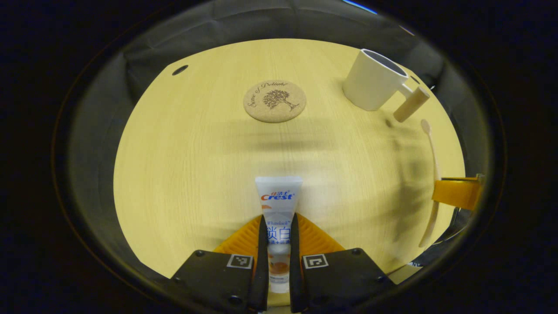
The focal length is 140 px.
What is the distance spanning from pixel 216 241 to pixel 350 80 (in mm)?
331

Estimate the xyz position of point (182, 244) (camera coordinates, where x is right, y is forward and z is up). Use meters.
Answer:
(-0.142, 0.130, -0.141)

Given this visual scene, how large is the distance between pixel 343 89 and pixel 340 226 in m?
0.245

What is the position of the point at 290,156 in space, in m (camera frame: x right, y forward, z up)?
(0.014, 0.168, 0.004)

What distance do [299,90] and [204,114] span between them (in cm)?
15.7

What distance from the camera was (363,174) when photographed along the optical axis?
0.161 meters

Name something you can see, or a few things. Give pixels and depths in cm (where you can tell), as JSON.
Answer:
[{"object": "white toothpaste tube", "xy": [278, 200]}, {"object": "round cork coaster", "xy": [274, 101], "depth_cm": 18.8}, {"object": "toothbrush", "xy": [435, 167]}, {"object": "wooden desktop", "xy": [196, 144], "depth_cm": 17.3}, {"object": "cup", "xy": [372, 80], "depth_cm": 13.2}]

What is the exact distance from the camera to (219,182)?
159 mm

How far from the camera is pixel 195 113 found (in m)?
0.189

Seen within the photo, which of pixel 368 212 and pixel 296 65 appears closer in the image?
pixel 368 212

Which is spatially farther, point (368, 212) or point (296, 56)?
point (296, 56)

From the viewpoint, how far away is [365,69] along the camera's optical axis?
0.414ft

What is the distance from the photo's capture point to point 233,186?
15.7cm

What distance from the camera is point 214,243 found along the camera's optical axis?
5.30 inches

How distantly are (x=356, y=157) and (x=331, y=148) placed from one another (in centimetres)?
3.9

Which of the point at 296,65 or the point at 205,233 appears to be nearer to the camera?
the point at 205,233

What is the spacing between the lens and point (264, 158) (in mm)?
167

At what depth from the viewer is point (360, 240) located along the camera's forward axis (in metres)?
0.135
